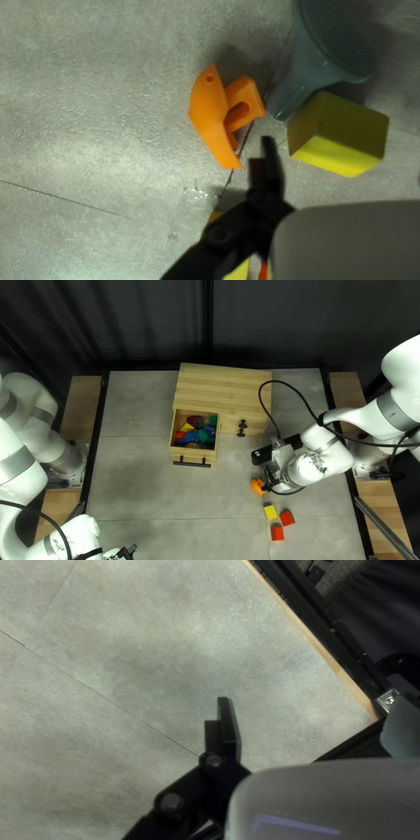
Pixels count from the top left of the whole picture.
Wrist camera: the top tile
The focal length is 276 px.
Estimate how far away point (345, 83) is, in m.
0.167
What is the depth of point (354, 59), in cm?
12.7
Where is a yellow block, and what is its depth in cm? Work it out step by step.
Location: (339, 132)
Edge pixels: (291, 118), (384, 152)
Apparent size = √((384 − 291)² + (152 − 118)²) = 99 px
Actual size ≈ 5.2 cm
Depth = focal length × actual size ÷ apparent size = 276 × 5.2 ÷ 99 = 14.5 cm
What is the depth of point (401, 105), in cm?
17.2
